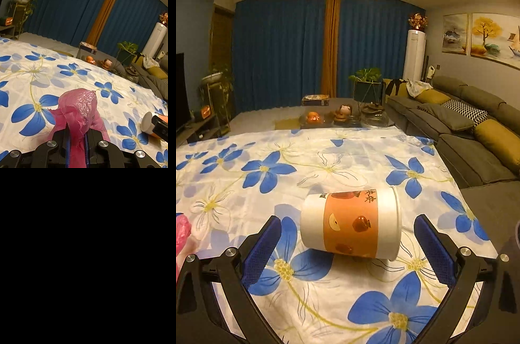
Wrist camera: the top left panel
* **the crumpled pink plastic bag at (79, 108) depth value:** 3.8 in.
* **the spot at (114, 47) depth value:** 120.8 in.
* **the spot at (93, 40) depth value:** 117.5 in.
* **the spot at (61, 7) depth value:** 98.8 in.
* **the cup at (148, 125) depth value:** 9.6 in.
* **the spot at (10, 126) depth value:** 5.7 in.
